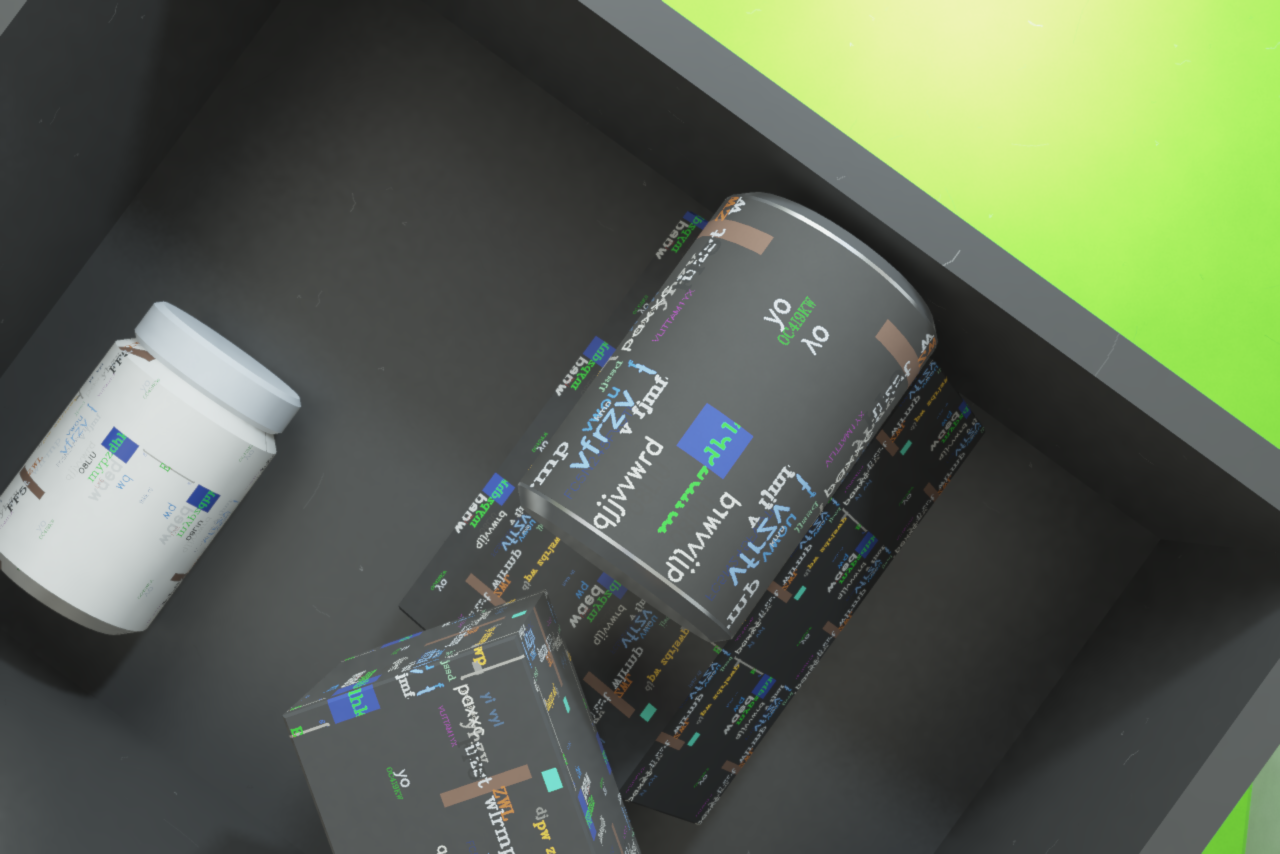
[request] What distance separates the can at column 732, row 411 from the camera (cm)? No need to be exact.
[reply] 46
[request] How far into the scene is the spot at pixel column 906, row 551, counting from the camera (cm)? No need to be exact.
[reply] 63
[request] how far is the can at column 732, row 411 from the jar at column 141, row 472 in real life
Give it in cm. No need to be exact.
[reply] 22
